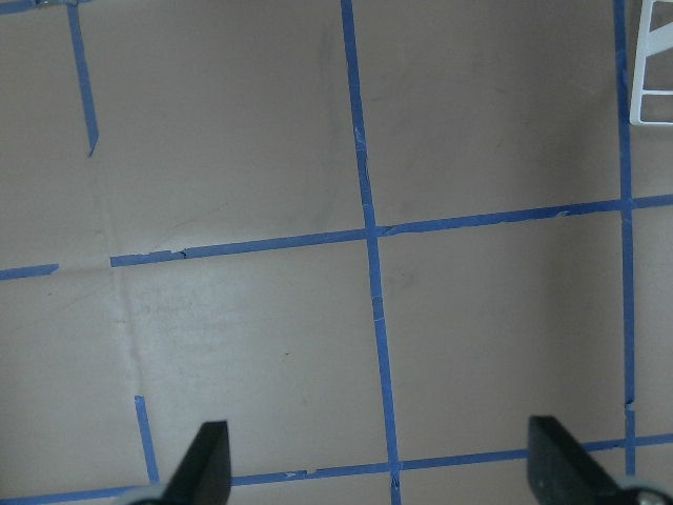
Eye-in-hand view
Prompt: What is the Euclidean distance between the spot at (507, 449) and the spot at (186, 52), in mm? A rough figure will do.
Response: 487 millimeters

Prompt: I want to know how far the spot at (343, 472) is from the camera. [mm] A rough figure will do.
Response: 496 millimeters

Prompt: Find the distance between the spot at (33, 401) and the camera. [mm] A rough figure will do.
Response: 489 millimeters

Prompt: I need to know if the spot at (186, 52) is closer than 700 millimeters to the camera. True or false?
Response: true

